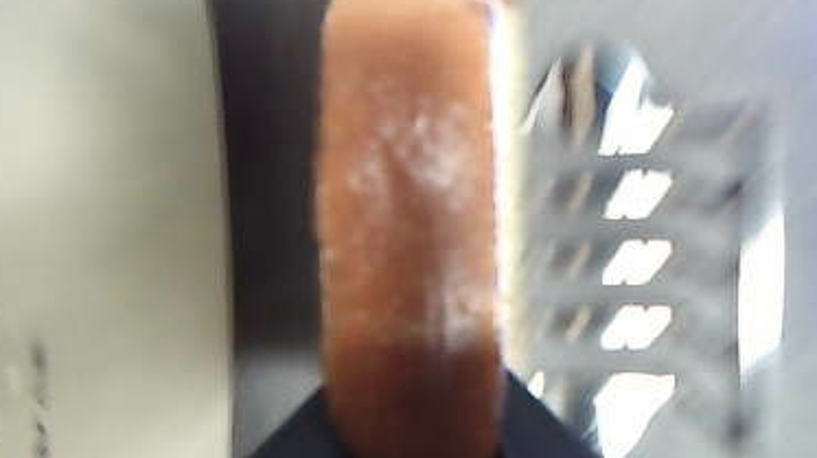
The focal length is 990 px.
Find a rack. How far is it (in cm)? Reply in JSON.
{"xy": [647, 253], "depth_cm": 28.6}
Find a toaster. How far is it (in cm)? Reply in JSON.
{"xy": [14, 231], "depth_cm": 18.7}
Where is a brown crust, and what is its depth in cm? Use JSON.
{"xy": [410, 187], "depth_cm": 9.2}
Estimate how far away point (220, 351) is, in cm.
28.7
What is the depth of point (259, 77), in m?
0.306
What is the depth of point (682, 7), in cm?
28.2
